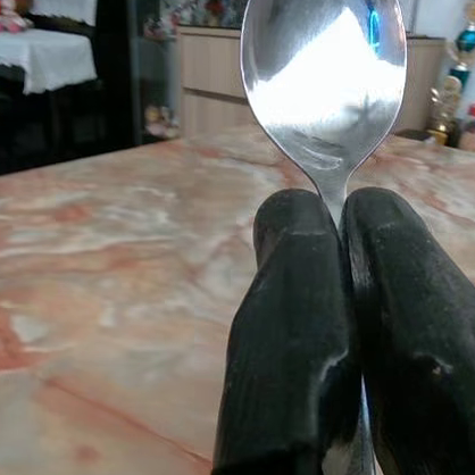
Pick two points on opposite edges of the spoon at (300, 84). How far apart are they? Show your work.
Physical span: about 3.9 cm
Edges: (244, 84), (403, 84)
Apparent span = 403 - 244 = 159 px
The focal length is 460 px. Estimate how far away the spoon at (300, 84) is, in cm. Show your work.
Depth = focal length * physical span / apparent span = 460 * 3.9 / 159 = 11.3 cm
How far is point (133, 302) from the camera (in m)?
0.333
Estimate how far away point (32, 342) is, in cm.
28.8
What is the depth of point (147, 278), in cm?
36.3
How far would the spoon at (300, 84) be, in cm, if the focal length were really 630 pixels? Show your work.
Depth = focal length * physical span / apparent span = 630 * 3.9 / 159 = 15.5 cm
